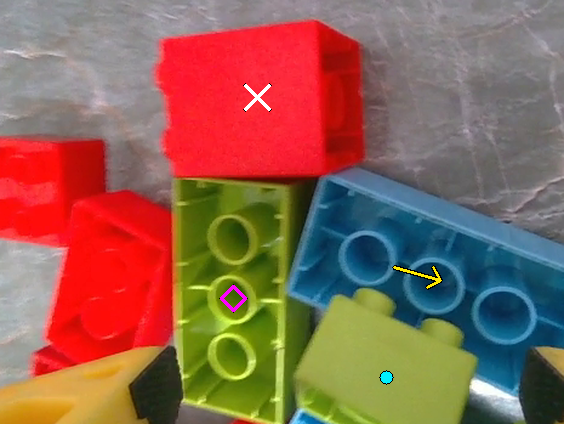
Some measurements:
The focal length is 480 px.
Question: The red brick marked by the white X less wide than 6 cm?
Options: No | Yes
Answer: Yes

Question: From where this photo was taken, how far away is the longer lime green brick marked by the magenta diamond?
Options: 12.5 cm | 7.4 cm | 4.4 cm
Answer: 12.5 cm

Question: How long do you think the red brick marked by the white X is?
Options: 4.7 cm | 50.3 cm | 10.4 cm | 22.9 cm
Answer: 4.7 cm

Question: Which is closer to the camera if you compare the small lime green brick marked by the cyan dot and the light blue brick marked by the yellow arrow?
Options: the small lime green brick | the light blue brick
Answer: the small lime green brick

